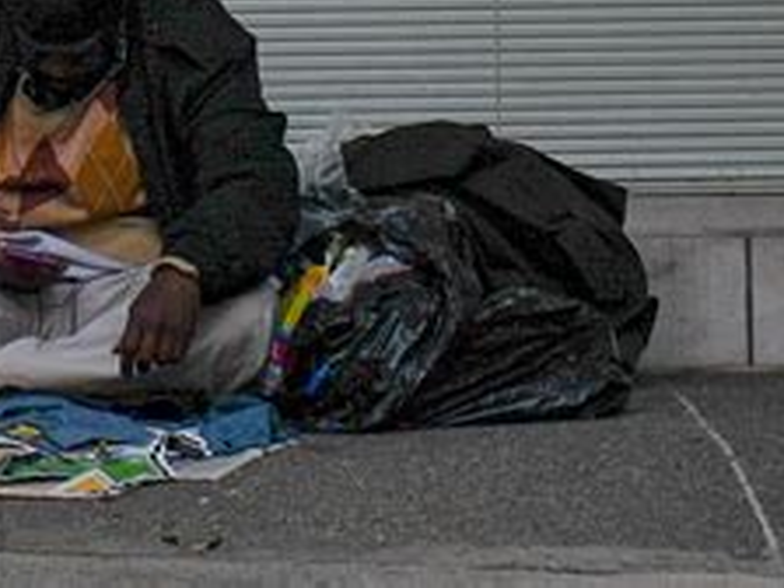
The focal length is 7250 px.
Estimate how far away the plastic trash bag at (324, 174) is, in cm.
1543.0
